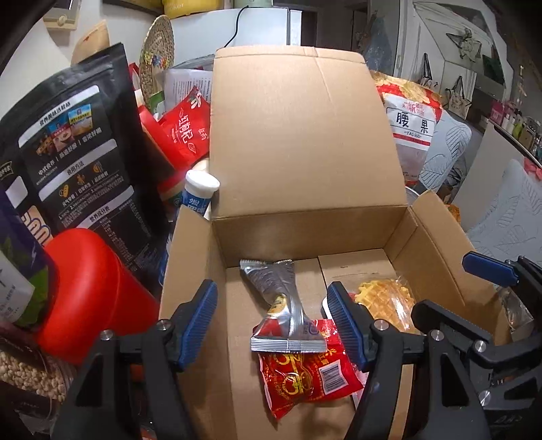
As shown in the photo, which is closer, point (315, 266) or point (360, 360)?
point (360, 360)

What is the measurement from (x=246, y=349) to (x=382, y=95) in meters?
0.396

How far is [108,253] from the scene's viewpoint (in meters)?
0.107

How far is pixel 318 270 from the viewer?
252 millimetres

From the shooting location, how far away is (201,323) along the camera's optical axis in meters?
0.087

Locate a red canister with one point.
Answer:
(88, 294)

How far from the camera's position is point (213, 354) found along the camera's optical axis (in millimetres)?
135

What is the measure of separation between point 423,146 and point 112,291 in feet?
1.460

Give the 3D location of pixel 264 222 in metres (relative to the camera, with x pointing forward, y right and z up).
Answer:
(0.207, -0.005, 0.007)

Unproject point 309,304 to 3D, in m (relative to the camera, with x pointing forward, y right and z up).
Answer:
(0.222, 0.045, -0.085)

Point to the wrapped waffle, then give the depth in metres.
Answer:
(386, 301), 0.187 metres

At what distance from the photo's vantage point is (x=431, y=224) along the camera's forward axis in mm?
181

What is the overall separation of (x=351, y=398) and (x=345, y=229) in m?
0.191

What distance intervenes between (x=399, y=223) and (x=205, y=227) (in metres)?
0.233

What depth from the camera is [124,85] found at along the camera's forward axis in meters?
0.108

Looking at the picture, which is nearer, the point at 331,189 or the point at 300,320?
the point at 300,320

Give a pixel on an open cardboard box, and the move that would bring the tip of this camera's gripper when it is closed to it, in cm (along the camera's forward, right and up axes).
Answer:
(305, 223), offset (8.5, 3.7, 4.1)

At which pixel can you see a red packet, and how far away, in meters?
(305, 376), 0.147 meters

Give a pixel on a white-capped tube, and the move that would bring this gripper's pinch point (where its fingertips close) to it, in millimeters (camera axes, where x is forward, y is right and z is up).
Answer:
(200, 193), offset (43, -61, 66)

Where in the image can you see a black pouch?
[78, 156]

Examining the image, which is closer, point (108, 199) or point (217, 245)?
point (108, 199)

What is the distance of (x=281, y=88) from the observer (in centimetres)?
20.6

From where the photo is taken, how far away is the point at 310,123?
0.207 m
